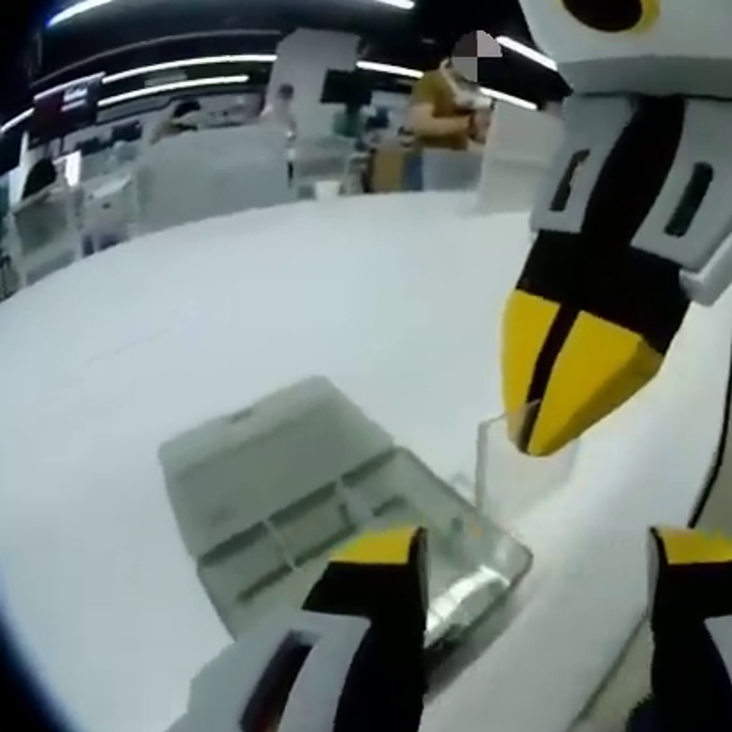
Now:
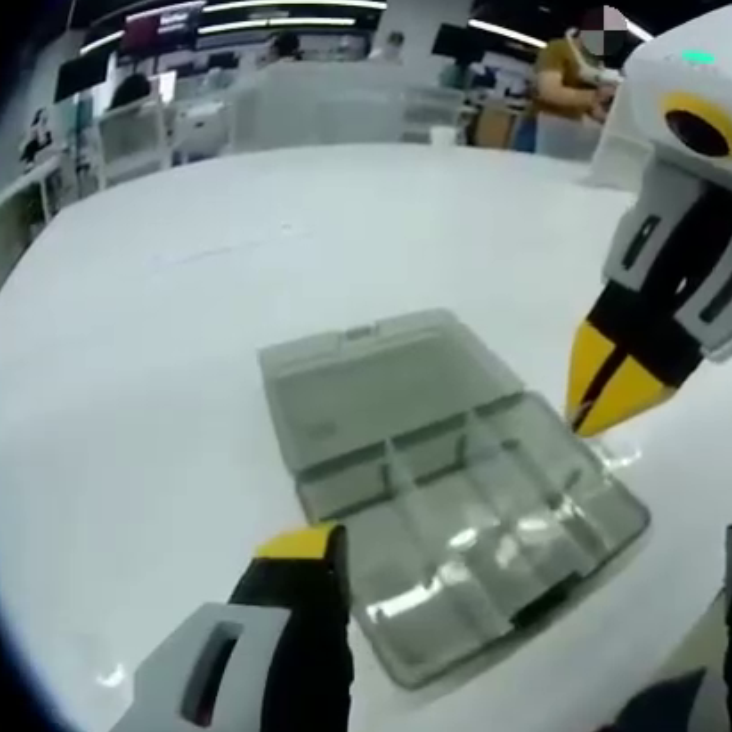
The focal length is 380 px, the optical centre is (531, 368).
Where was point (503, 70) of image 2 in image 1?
[393, 108]
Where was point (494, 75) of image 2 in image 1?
[386, 115]
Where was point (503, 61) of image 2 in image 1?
[392, 99]
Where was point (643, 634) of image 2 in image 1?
[564, 667]
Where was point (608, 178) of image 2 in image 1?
[494, 204]
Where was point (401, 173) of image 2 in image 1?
[288, 236]
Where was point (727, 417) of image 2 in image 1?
[631, 425]
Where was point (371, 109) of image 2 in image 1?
[259, 172]
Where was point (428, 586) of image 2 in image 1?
hidden
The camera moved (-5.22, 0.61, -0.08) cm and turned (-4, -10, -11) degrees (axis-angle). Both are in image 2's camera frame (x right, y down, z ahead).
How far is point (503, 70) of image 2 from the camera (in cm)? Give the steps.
In image 1: (393, 108)
Lens distortion: too large to triangulate
Estimated depth ≈ 369.3 cm
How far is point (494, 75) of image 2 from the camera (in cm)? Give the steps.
In image 1: (386, 115)
Lens distortion: too large to triangulate
Estimated depth ≈ 368.9 cm
